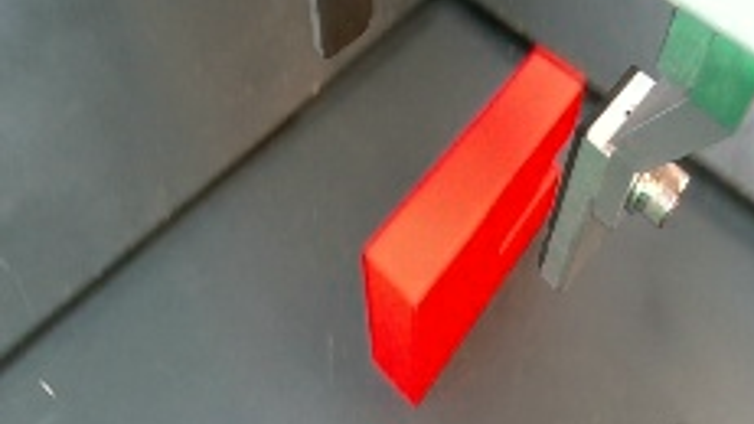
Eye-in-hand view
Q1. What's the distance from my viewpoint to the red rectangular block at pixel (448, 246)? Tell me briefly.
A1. Roughly 16.4 cm from the viewpoint.

